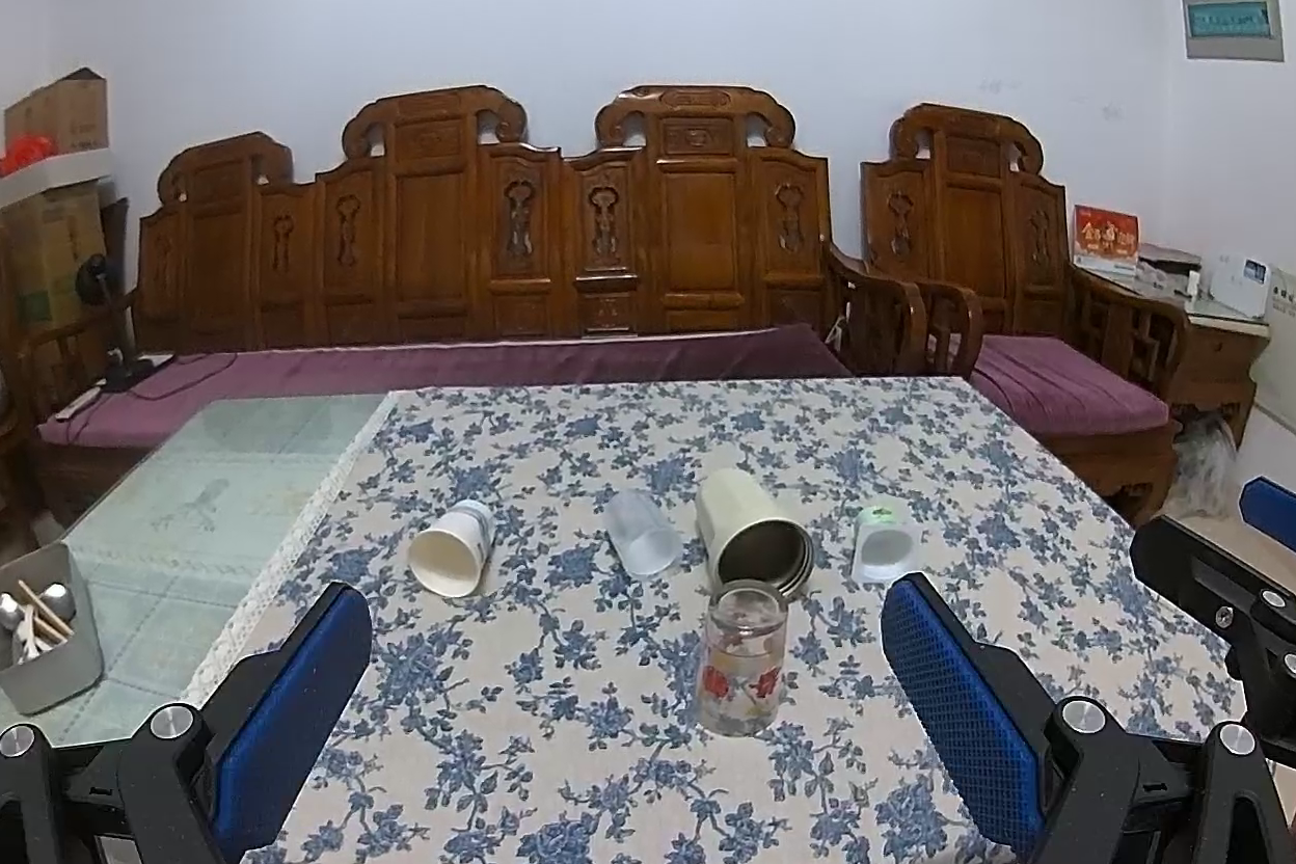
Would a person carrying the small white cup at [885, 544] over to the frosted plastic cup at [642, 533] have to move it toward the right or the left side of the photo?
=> left
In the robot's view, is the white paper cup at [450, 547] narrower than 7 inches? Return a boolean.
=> true
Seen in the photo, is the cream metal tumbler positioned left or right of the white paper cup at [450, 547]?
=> right
